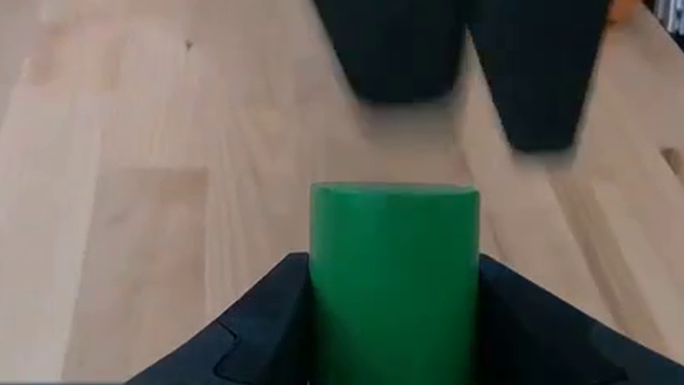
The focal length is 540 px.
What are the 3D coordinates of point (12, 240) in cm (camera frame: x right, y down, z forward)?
(-13.1, 1.9, 21.0)

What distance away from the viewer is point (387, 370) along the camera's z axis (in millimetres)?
80

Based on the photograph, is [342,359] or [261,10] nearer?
[342,359]

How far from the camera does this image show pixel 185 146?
0.260 metres

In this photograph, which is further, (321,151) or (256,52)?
(256,52)

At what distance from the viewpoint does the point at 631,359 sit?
0.210 ft

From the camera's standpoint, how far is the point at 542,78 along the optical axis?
10.5 cm

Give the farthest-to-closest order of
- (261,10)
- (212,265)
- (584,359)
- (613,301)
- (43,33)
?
(261,10)
(43,33)
(613,301)
(212,265)
(584,359)

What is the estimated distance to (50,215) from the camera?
0.221m

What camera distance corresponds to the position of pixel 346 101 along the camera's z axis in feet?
1.003

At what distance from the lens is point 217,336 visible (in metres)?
0.071

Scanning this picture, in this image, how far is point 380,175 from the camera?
10.88 inches

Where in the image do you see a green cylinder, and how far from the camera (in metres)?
(395,306), 0.080 metres

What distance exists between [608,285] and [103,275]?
23.3cm

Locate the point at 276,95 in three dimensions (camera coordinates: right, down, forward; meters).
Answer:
(-0.036, -0.054, 0.297)

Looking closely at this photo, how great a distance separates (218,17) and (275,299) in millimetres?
282

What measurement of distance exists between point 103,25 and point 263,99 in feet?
0.336

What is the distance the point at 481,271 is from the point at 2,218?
20.2cm
